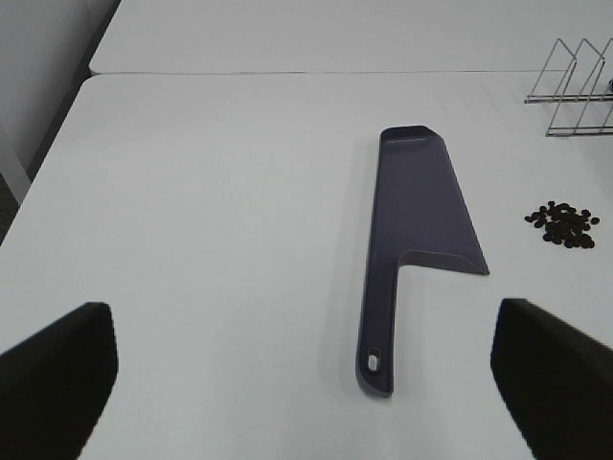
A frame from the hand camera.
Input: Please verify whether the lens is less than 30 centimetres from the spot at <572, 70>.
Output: no
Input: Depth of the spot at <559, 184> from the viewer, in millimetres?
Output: 518 millimetres
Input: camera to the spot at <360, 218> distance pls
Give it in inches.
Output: 19.0 inches
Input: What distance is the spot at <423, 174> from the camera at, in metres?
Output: 0.521 metres
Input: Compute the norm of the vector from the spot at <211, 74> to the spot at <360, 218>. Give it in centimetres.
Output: 31.5 centimetres
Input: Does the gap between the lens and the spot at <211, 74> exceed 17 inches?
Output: yes
